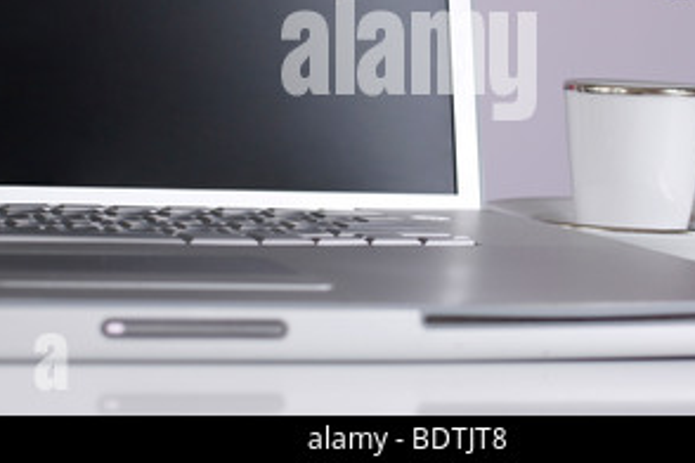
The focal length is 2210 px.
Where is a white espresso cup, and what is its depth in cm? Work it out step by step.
Location: (637, 152)
Opposite edges: (634, 227), (637, 83)
Apparent size = sqrt((637 - 634)^2 + (227 - 83)^2) = 144 px
Physical size ≈ 6.1 cm
Depth = focal length * physical size / apparent size = 2210 * 6.1 / 144 = 93.6 cm
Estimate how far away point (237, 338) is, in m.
0.610
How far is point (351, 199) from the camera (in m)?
0.818
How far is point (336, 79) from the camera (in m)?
0.826
